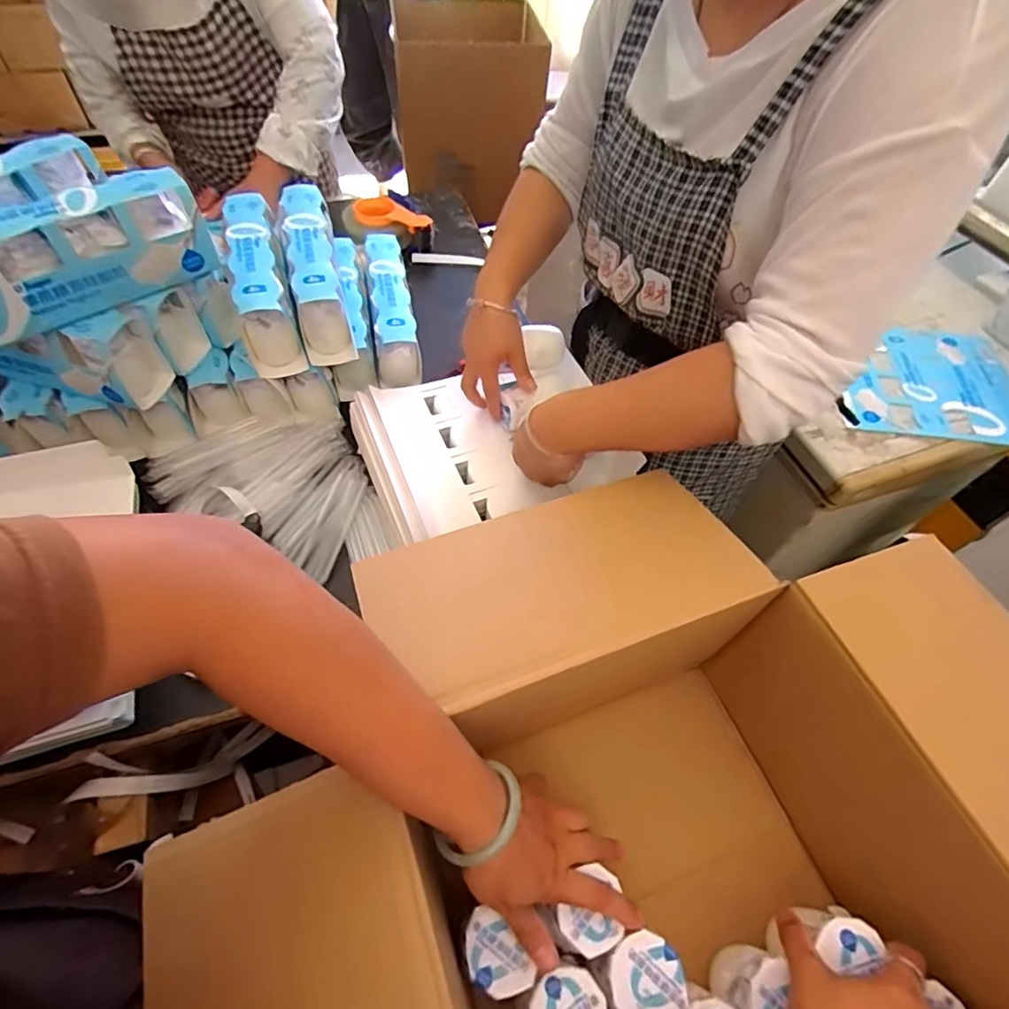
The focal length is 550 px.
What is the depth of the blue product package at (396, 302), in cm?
85.8
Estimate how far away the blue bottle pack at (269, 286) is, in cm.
73.6
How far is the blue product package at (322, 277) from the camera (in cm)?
75.2
